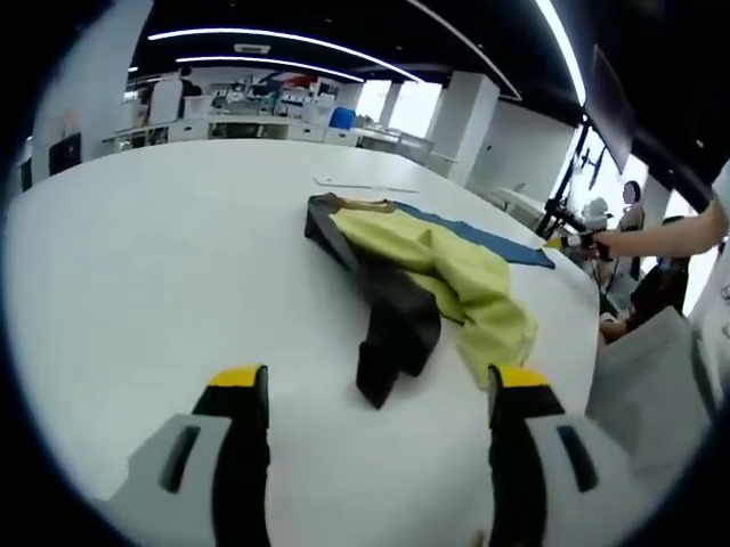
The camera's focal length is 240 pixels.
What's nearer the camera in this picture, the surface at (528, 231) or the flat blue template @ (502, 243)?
The flat blue template @ (502, 243).
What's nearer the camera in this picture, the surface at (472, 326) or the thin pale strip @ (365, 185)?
The surface at (472, 326).
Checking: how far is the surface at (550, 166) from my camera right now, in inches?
Approximately 144.3 in.
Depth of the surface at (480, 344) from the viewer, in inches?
Approximately 7.5 in.
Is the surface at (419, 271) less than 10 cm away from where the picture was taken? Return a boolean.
False
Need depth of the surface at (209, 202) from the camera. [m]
Approximately 0.301 m.
